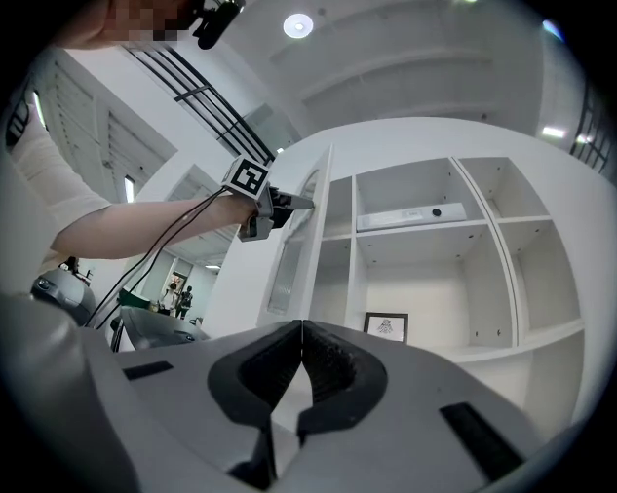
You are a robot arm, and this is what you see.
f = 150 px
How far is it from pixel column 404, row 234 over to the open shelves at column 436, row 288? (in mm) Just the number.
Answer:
268
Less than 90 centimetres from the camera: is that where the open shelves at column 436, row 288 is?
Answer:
yes
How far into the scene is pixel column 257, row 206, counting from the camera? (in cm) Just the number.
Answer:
26.0
